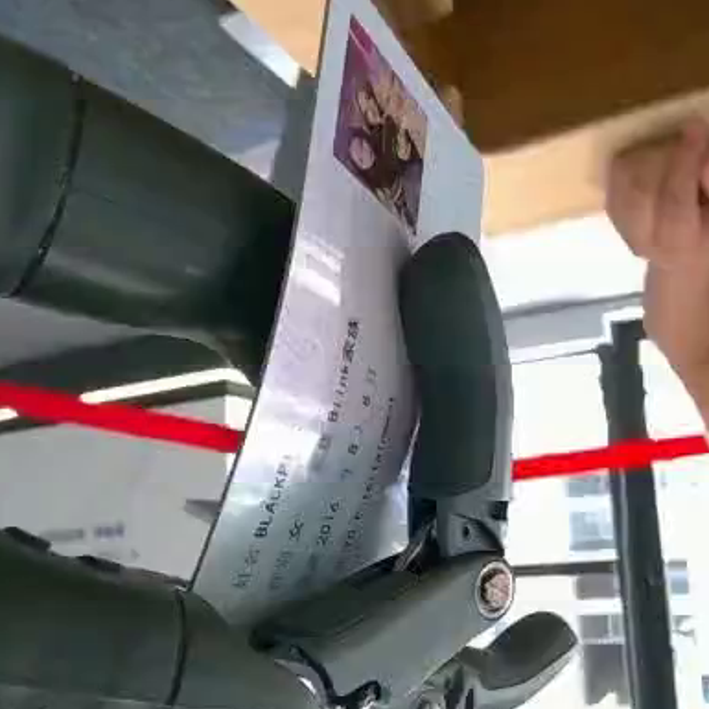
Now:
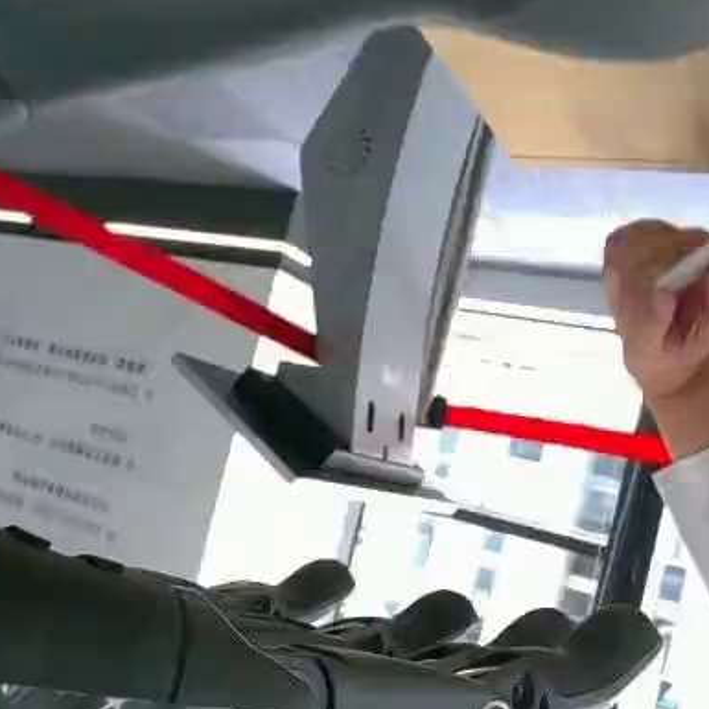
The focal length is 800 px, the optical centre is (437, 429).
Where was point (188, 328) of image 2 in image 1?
[156, 471]
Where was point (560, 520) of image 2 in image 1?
[558, 549]
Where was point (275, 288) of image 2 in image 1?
[227, 409]
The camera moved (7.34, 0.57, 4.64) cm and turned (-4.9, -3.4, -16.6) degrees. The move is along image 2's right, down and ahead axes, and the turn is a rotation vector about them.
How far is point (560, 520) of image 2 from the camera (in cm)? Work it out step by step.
Match in image 1: (558, 549)
Lens distortion: small
Corrected for the turn = (558, 549) rotated by (4.9, 3.4, 16.6) degrees = (575, 518)
Shift in x = 575 - 560 = 15 px
Pixels from centre = 575 - 437 = 138 px
Depth = (focal length * move right - pixels from centre * move ahead) / shift = (800 * 7.34 - 138 * 4.64) / 15 = (5872 - 640.32) / 15 = 5231.68 / 15 = 348.8 cm
